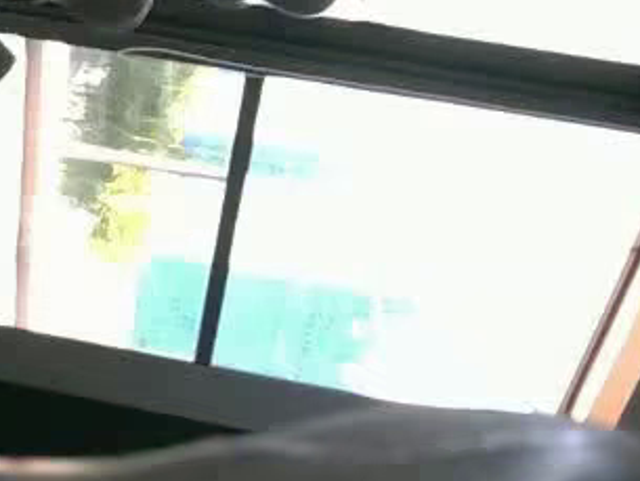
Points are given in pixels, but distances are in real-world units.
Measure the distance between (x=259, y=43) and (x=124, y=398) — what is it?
217.0cm

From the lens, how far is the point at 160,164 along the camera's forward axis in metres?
2.68

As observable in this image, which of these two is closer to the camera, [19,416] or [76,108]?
[19,416]

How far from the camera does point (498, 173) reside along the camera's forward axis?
2667 mm

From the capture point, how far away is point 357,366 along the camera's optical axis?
296.6 centimetres

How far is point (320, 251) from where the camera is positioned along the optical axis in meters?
2.79

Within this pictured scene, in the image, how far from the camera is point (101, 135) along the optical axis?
264.5 cm

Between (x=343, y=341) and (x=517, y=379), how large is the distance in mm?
528

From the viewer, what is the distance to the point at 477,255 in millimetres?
2780

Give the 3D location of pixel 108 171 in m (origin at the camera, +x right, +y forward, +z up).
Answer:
(-0.644, 2.695, 0.213)

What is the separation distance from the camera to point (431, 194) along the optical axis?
269.8 centimetres

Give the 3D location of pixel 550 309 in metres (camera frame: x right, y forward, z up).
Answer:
(0.644, 2.855, -0.201)

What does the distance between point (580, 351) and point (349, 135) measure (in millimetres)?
956

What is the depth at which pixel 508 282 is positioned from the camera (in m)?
2.82

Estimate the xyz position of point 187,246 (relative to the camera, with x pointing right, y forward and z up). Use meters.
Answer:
(-0.413, 2.793, -0.019)

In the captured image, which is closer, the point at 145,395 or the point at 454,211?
the point at 145,395

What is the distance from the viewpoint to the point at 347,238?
108.97 inches

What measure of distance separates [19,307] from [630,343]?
6.074ft

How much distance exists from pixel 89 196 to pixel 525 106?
126.0 cm

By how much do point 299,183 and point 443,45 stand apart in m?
0.56

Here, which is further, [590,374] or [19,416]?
[590,374]
